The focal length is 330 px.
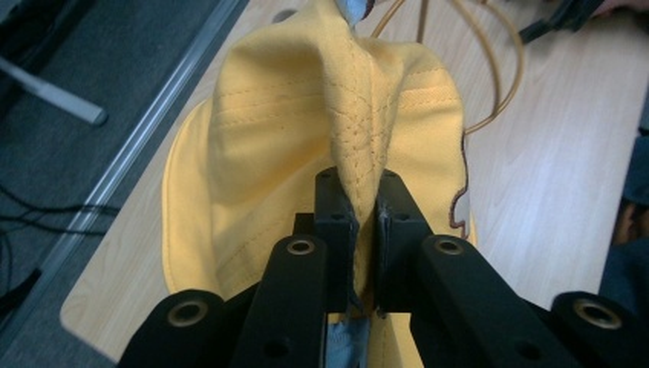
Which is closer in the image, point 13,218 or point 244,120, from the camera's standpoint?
point 244,120

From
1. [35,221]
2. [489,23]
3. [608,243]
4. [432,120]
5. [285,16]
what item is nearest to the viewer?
[432,120]

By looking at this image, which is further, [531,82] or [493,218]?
[531,82]

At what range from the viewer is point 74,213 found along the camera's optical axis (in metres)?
1.220

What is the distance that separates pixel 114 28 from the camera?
4.894ft

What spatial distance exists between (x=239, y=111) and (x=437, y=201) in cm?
10.0

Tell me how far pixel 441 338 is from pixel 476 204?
1.254ft

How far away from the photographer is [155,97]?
52.49 inches

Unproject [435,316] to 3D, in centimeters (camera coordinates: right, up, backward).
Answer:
(2.2, -2.6, -6.6)

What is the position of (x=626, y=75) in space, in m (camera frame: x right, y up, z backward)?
(0.395, 0.142, -0.431)

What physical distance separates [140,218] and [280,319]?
0.498 meters

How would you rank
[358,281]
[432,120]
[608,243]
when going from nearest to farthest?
[358,281] < [432,120] < [608,243]

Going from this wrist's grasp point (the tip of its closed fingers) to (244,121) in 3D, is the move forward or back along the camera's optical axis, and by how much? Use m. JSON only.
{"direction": "forward", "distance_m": 0.041}

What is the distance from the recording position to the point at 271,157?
0.158 metres

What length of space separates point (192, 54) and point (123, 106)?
1.150 ft

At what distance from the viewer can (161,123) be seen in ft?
4.227

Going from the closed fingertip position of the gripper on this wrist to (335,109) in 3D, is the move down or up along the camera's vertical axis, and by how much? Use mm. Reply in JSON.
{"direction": "up", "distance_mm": 28}

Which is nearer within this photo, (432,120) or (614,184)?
(432,120)

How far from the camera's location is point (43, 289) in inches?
45.05

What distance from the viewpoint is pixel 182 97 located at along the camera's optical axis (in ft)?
4.307

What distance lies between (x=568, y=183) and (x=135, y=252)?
22.55 inches

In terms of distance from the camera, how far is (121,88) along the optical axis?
4.508 ft

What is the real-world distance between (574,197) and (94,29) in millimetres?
1895

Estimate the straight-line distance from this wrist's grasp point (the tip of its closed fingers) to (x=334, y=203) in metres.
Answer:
0.026

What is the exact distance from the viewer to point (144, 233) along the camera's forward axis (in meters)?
0.470

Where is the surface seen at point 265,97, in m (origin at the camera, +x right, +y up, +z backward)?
(-0.026, 0.039, -0.147)

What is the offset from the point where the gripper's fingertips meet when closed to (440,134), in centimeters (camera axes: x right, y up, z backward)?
(4.3, 3.0, -3.7)
